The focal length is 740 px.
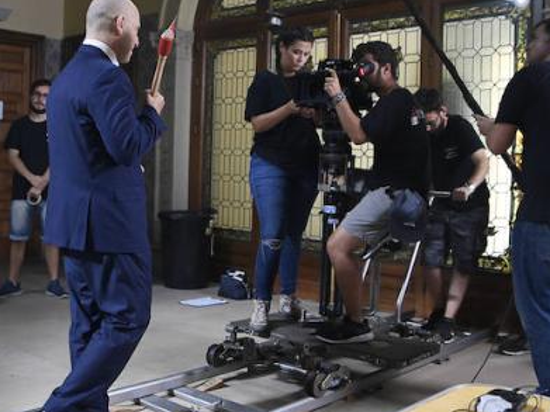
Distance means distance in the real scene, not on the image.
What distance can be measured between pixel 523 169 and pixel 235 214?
3.85 m

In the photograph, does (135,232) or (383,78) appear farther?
(383,78)

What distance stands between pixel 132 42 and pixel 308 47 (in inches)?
52.6

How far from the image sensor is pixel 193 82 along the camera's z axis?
20.8 ft

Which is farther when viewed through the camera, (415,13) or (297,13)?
(297,13)

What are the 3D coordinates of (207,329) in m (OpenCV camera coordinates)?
(-0.40, 0.73, 4.38)

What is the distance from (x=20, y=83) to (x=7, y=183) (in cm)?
100

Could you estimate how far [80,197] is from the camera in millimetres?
2200

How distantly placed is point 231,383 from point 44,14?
532 centimetres

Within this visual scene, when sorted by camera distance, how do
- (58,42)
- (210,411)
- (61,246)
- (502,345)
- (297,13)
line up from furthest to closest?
(58,42)
(297,13)
(502,345)
(210,411)
(61,246)

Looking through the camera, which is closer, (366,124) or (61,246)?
(61,246)

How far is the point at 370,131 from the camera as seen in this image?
121 inches

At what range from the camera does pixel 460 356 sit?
3946 mm

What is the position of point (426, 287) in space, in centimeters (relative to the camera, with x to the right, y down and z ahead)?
(94, 51, 464)

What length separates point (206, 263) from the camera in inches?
233

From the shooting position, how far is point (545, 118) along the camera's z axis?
7.68ft

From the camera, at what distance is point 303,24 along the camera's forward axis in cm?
560

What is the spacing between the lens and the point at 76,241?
2.19 meters

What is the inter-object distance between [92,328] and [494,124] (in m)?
1.48

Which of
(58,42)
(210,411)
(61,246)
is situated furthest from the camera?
(58,42)

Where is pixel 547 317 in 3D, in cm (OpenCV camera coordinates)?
(85, 35, 235)

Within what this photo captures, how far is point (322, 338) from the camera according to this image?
3373mm

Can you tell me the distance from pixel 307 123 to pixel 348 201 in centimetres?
47
